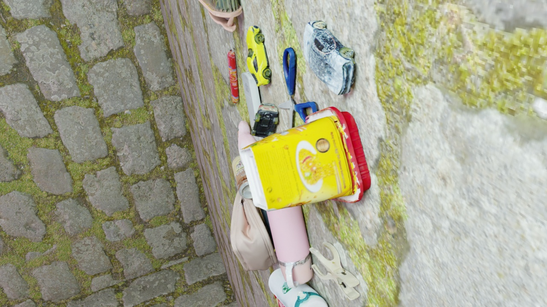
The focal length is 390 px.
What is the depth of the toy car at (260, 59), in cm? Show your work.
Opposite edges: (250, 26), (263, 85)
Real span ~ 10.7 cm
Apparent span = sqrt((263 - 250)**2 + (85 - 26)**2) = 60 px
Depth = focal length * real span / apparent span = 390 * 10.7 / 60 = 69.5 cm
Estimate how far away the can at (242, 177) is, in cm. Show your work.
Opposite edges: (235, 157), (246, 198)
Real span ~ 10.8 cm
Apparent span = sqrt((246 - 235)**2 + (198 - 157)**2) = 42 px
Depth = focal length * real span / apparent span = 390 * 10.8 / 42 = 100.3 cm
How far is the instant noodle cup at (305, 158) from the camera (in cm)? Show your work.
Opposite edges: (247, 180), (362, 148)
Real span ~ 14.5 cm
Apparent span = sqrt((362 - 247)**2 + (180 - 148)**2) = 119 px
Depth = focal length * real span / apparent span = 390 * 14.5 / 119 = 47.5 cm
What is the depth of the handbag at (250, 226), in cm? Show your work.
Opposite edges: (236, 193), (267, 269)
Real span ~ 21.8 cm
Apparent span = sqrt((267 - 236)**2 + (269 - 193)**2) = 82 px
Depth = focal length * real span / apparent span = 390 * 21.8 / 82 = 103.7 cm
